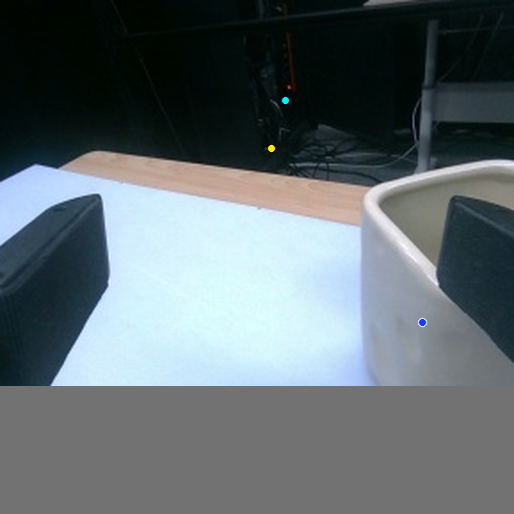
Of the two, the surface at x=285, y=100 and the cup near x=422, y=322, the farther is the surface at x=285, y=100.
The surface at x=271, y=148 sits 5.6 feet from the camera.
